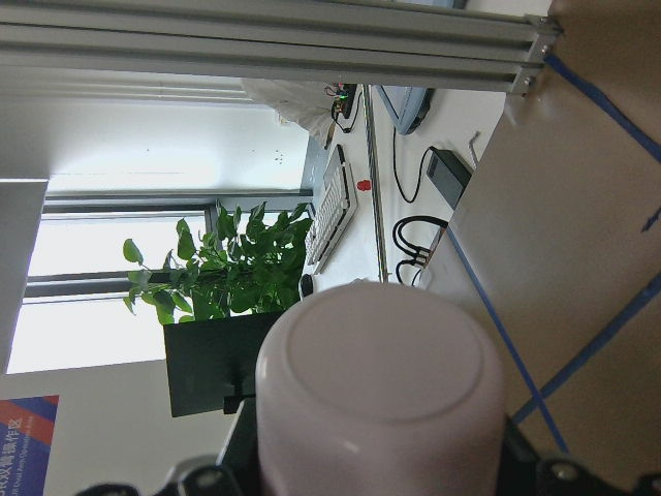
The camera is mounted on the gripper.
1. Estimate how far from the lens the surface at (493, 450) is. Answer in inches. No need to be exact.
4
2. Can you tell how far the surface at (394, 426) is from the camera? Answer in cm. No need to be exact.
9
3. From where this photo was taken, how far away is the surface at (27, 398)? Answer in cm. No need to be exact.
236
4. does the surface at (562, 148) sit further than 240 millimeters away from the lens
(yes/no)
Yes.
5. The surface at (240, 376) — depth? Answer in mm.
1128
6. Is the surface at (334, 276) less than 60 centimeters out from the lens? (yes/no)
No.
